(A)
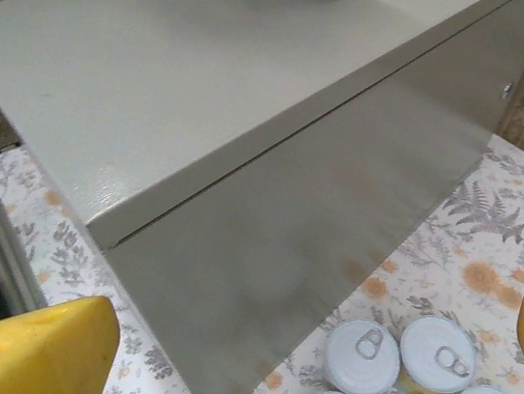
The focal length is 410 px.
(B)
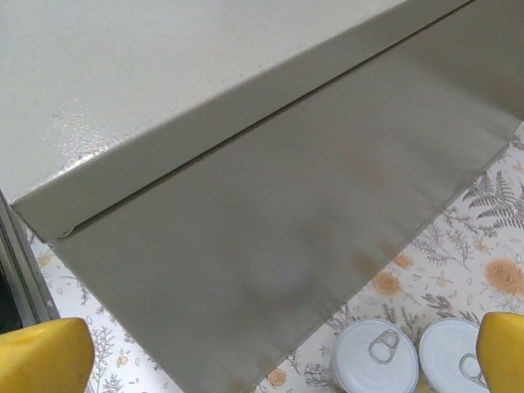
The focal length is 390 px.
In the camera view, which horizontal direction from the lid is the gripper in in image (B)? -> left
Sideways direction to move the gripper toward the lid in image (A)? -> right
